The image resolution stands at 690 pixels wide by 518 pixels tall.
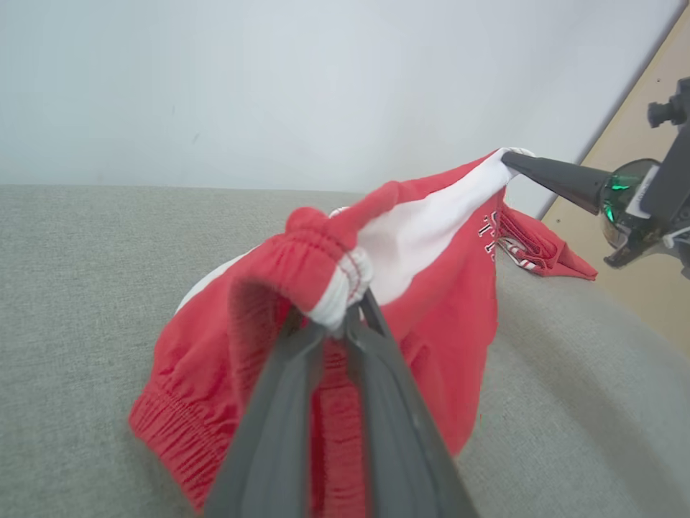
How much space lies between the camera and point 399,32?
1.957 ft

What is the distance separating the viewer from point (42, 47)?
35.1 centimetres

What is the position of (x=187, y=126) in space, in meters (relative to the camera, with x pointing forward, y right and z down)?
(0.487, -0.225, -0.189)

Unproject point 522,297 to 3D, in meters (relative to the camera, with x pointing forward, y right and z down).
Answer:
(0.392, 0.195, 0.043)

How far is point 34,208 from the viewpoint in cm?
24.3

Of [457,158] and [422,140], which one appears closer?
[422,140]

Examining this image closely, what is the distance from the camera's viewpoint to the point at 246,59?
0.483 metres

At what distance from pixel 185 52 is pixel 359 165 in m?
0.371

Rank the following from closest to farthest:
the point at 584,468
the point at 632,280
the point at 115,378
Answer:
the point at 115,378 < the point at 584,468 < the point at 632,280

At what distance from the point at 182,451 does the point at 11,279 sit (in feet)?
0.492

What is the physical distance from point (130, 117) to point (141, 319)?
371 millimetres

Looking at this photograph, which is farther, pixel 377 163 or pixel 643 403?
pixel 377 163

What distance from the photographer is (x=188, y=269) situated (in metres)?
0.238

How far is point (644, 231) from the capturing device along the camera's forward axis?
218mm

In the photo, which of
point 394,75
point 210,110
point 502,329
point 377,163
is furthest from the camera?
point 377,163

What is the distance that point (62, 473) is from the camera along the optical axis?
0.399 ft

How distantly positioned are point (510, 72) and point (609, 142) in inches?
21.87

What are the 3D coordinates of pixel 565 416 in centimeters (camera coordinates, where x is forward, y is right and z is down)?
(26.6, 16.8, 12.1)

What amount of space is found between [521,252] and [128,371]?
1.516 ft

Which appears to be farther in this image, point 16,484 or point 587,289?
point 587,289

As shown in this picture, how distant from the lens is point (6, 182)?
393 mm

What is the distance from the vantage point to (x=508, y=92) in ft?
2.728

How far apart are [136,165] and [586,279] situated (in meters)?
0.682
